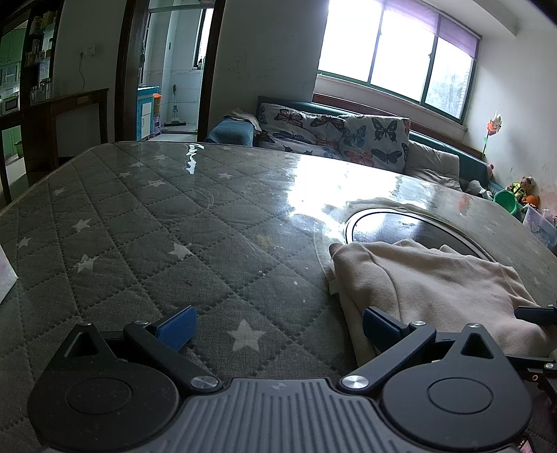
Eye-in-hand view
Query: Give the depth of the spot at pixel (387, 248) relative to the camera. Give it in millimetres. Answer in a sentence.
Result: The range from the camera to the spot at pixel (387, 248) is 224 mm.
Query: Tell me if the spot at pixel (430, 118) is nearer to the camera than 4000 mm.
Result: yes
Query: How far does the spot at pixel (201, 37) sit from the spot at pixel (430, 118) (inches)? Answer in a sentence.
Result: The direct distance between the spot at pixel (430, 118) and the spot at pixel (201, 37) works out to 136.5 in.
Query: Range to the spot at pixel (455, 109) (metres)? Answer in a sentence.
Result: The spot at pixel (455, 109) has a depth from the camera of 2.359 m.
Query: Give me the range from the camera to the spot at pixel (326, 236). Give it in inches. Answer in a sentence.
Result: The spot at pixel (326, 236) is at a depth of 10.7 in.
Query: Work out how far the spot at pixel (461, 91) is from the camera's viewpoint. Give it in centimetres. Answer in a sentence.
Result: From the lens, the spot at pixel (461, 91) is about 221.1 cm away.
